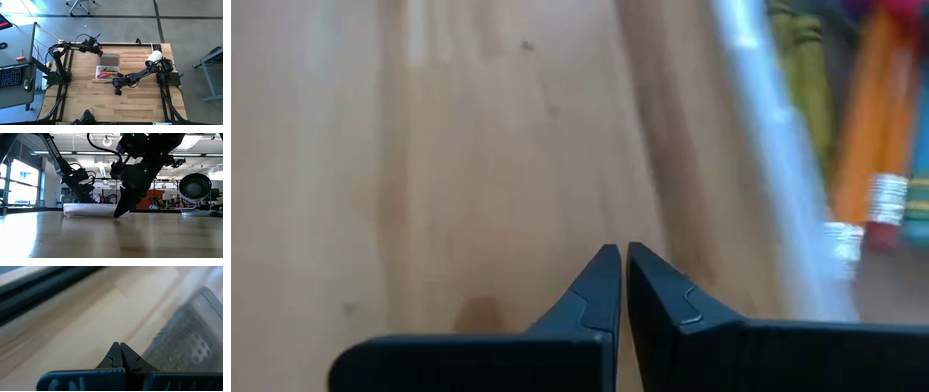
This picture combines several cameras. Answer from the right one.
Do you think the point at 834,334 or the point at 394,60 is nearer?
the point at 834,334

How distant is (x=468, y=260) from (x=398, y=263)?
0.026m

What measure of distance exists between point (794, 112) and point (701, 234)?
0.175 ft

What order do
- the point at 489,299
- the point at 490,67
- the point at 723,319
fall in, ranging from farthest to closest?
1. the point at 490,67
2. the point at 489,299
3. the point at 723,319

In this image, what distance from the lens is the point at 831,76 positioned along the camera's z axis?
119mm

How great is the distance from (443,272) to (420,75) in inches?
3.21

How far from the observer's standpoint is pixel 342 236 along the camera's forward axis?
0.131 m

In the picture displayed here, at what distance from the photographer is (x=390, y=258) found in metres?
0.126

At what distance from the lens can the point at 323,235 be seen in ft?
0.430

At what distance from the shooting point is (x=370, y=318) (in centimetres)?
12.2

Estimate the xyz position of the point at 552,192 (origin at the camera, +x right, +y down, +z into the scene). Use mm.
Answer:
(-11, -2, 127)

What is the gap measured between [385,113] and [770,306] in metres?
0.158

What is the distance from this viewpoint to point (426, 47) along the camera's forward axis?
0.148 m

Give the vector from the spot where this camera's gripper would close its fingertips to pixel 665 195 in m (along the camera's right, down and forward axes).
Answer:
(0.018, -0.019, 0.014)

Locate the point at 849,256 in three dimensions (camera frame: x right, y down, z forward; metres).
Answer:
(0.084, 0.018, 0.111)

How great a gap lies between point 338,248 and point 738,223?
0.143 metres

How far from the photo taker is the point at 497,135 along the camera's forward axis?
135 millimetres

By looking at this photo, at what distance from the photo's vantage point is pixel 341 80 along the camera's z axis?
14.7 centimetres

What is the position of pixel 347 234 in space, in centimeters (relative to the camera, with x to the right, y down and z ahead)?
(-8.7, 1.4, 13.1)

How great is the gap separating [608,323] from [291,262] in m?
0.132

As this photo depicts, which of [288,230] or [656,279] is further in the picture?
[288,230]

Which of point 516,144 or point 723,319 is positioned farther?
point 516,144

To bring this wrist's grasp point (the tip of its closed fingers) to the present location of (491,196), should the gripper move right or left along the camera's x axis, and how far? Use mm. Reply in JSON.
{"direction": "left", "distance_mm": 43}

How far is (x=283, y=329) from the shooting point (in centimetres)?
12.3

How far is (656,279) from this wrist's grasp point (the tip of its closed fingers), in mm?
33

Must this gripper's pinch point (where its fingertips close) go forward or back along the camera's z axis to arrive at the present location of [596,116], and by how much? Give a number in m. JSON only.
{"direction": "forward", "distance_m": 0.024}

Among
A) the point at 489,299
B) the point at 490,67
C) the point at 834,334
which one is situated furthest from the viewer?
the point at 490,67
